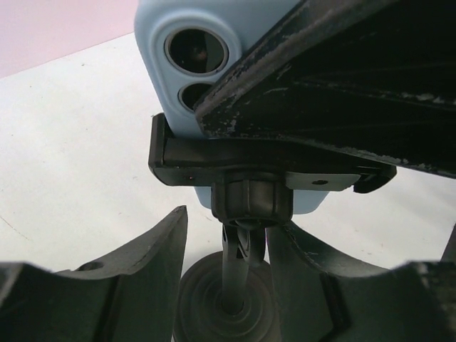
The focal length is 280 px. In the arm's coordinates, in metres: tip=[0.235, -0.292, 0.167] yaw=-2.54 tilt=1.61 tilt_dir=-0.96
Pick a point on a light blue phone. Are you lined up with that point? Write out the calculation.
Light blue phone: at (179, 85)
Going straight down, the gripper lands at: (222, 302)
Error right in the image ~ -0.017 m
Error up in the image ~ -0.010 m (measured parallel to the ground, though from here the point appears above the landing spot)
Image right, in the arm's axes = (cos(yaw), sin(yaw)) = (cos(-2.54), sin(-2.54)) = (-0.824, -0.566)
Image up, in the arm's axes = (-sin(yaw), cos(yaw)) = (0.566, -0.824)
Move = error right * image right + error up * image up = -0.017 * (-0.824, -0.566) + (-0.010) * (0.566, -0.824) = (0.008, 0.018) m
Goal = tip + move = (0.235, -0.292) + (0.008, 0.018) = (0.243, -0.274) m
Distance to move = sqrt(0.008**2 + 0.018**2) = 0.01970 m
Lined up (within 0.02 m)? 0.01970 < 0.02, so yes
